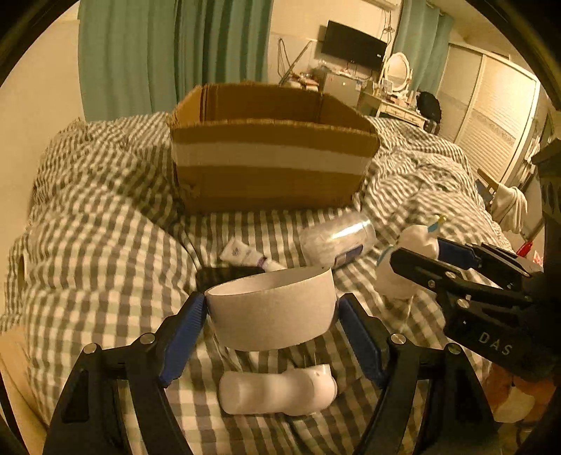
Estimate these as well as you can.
<question>Is the spot at [149, 177] nearer to the camera than the checked bedspread at [106, 245], or the other way round?</question>
<answer>The checked bedspread at [106, 245].</answer>
<question>Which object, the spot at [255, 250] or the spot at [424, 252], has more distance to the camera?</question>
<answer>The spot at [255, 250].</answer>
<question>Checking: how far is the spot at [261, 418] from my camera right now? No need to be exact.</question>
<answer>~13 cm.</answer>
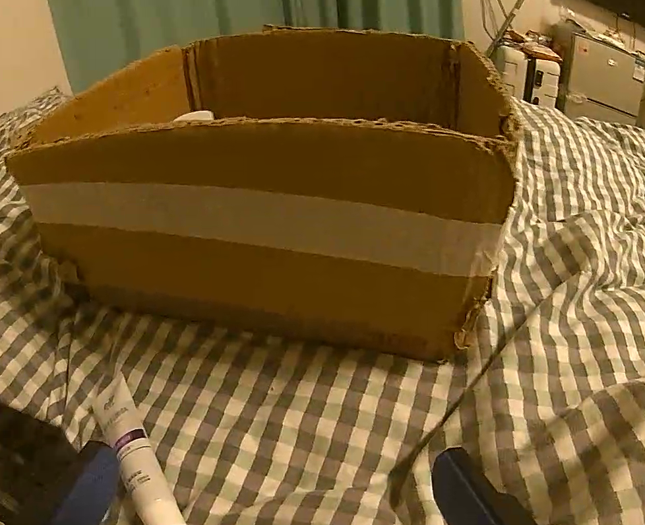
<question>Which object, the purple label at [128, 436] or the spot at [524, 288], has more distance to the camera?</question>
<answer>The spot at [524, 288].</answer>
<question>Checking: how far is the spot at [547, 508] from my camera right now? No need to be exact.</question>
<answer>~13 cm.</answer>
